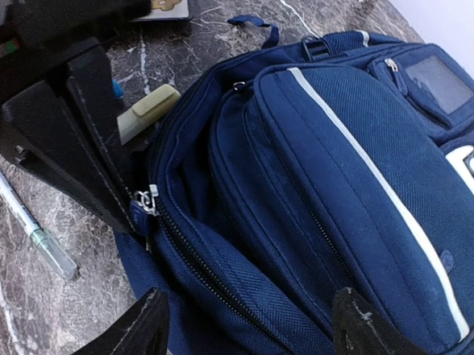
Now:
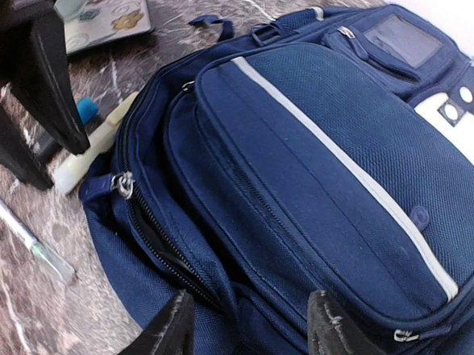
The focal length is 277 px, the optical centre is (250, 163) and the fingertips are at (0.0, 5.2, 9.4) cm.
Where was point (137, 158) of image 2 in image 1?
[168, 166]
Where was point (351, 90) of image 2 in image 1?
[394, 126]
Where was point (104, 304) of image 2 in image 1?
[106, 307]
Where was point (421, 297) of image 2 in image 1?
[441, 334]
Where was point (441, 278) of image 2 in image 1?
[458, 319]
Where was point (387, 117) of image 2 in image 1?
[424, 160]
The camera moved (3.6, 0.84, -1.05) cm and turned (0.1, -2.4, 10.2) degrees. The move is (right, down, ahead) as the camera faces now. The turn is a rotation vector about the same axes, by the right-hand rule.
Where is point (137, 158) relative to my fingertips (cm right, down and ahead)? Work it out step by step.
Same point in image 1: (168, 166)
Lens distortion: too large to triangulate
Depth ≈ 13.9 cm
Right of the camera ≈ -6.0 cm
Down from the camera ≈ -0.3 cm
Offset = (right, down, depth) - fingertips = (-6.0, -0.3, 13.9) - (0.0, 5.2, 9.4) = (-6.0, -5.5, 4.5) cm
Between the fingers? no
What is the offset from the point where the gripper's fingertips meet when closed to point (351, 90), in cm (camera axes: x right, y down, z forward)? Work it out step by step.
Same point in image 1: (394, 126)
Lens distortion: too large to triangulate
Depth ≈ 20.8 cm
Right of the camera ≈ 8.1 cm
Down from the camera ≈ -5.9 cm
Offset = (right, down, depth) - fingertips = (8.1, -5.9, 20.8) - (0.0, 5.2, 9.4) = (8.1, -11.1, 11.4) cm
Between the fingers? no
